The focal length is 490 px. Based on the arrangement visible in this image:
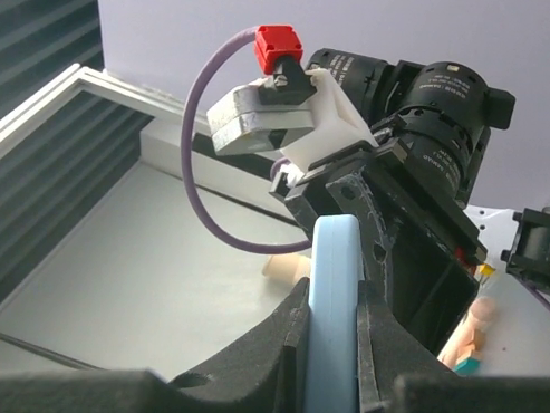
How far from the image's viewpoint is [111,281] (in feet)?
10.828

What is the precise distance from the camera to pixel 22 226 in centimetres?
319.9

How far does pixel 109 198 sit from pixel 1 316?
3.428 ft

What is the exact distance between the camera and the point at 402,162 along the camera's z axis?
0.226 metres

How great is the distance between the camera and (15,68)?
9.073 ft

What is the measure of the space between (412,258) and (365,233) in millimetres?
32

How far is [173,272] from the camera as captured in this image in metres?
3.364

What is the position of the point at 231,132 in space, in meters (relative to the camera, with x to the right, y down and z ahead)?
(-0.020, -0.036, 0.244)

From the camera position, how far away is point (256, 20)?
0.790 meters

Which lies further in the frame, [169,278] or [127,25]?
[169,278]

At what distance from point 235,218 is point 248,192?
212mm

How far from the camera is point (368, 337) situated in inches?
3.59

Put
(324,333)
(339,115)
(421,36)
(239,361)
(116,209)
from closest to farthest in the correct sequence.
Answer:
(239,361)
(324,333)
(339,115)
(421,36)
(116,209)

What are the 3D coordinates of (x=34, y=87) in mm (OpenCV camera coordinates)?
(-1288, -643, 2911)

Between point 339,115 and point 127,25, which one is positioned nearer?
point 339,115

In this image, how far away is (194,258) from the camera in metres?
3.455

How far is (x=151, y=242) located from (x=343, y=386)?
11.582ft

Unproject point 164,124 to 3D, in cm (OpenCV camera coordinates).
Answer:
(-81.7, -62.1, 391.1)

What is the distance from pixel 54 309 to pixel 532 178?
302.7cm

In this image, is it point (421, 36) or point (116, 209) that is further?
point (116, 209)

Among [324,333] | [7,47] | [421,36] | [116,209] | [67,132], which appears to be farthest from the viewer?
[116,209]

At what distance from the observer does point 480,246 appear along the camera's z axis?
0.818 feet

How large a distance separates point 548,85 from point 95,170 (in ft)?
11.127
